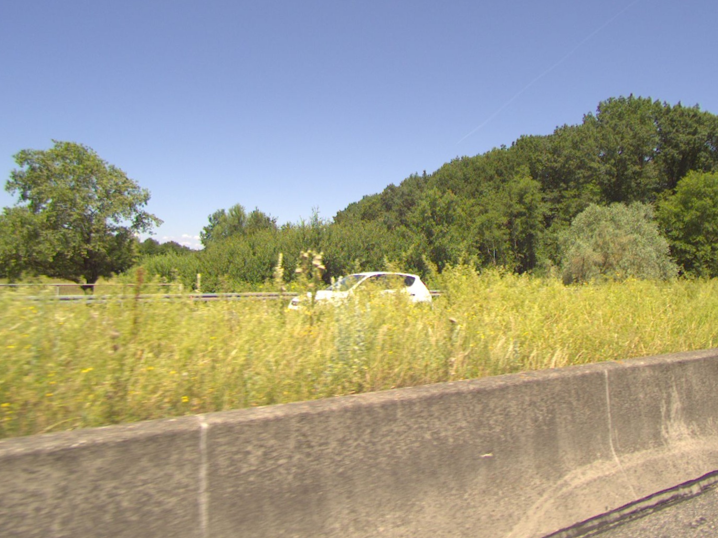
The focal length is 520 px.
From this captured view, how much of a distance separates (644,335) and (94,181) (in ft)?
141

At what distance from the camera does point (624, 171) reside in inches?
2849

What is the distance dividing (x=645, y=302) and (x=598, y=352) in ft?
8.08

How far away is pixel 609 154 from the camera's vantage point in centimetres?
7236

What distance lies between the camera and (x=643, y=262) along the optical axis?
4699 centimetres

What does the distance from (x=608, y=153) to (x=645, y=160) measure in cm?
693

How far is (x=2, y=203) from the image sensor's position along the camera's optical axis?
40.2 metres

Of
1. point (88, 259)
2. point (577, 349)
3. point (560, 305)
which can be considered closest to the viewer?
point (577, 349)

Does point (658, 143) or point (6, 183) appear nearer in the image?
point (6, 183)

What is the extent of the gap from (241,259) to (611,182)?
200 ft

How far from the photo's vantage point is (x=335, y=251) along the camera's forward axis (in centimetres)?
3864

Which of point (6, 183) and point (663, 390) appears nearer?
point (663, 390)

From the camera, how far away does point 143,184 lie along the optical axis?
4342 cm

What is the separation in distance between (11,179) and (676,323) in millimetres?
44314

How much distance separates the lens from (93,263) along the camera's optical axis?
42.0 m

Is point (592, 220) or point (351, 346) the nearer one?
point (351, 346)

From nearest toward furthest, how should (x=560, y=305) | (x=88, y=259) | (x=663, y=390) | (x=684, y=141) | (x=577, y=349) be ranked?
(x=663, y=390)
(x=577, y=349)
(x=560, y=305)
(x=88, y=259)
(x=684, y=141)

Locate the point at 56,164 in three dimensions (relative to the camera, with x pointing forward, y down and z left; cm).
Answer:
(3996, -778, 2332)

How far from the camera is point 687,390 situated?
3782 millimetres

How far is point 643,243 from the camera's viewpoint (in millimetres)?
47103

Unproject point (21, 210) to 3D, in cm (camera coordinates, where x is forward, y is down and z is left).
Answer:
(3581, -394, 2331)

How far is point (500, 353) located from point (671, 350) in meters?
1.53

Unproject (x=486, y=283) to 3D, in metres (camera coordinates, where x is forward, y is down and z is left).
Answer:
(5.41, 0.15, -1.34)
